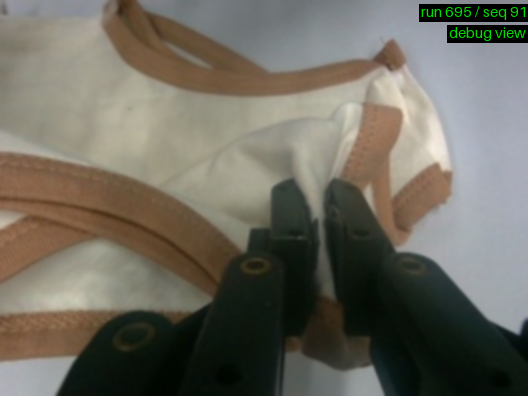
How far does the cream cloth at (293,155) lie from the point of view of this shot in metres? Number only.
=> 0.110
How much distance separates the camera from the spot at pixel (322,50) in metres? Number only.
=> 0.158
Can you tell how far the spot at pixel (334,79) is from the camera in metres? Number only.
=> 0.148
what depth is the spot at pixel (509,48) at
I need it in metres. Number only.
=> 0.139
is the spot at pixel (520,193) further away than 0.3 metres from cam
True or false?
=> false
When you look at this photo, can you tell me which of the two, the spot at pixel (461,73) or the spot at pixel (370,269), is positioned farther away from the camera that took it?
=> spot at pixel (461,73)
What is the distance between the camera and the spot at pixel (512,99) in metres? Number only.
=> 0.135
